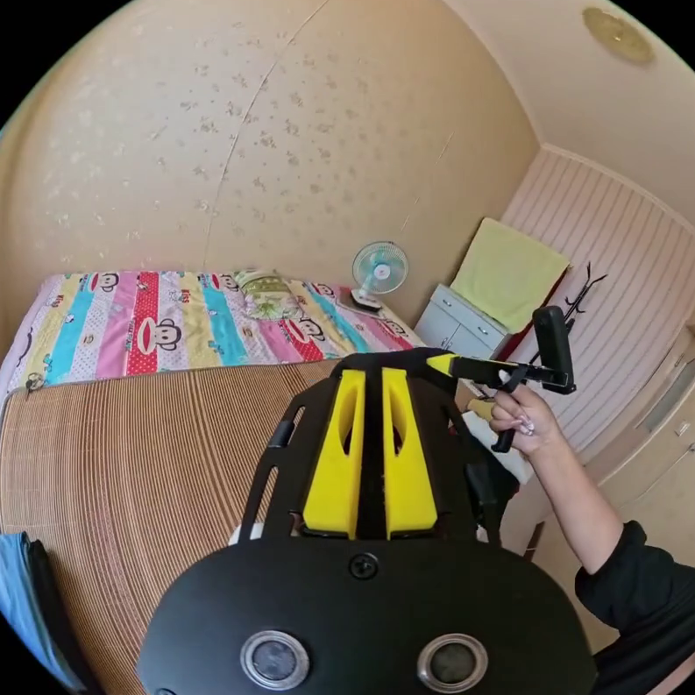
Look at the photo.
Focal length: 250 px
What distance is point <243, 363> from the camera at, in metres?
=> 0.853 metres
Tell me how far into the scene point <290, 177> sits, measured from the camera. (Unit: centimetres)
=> 122.3 centimetres
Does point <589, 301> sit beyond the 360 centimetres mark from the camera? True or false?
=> false
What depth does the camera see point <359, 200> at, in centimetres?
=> 151.8 centimetres
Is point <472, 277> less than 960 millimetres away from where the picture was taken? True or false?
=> false
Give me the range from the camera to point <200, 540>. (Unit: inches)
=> 14.5 inches
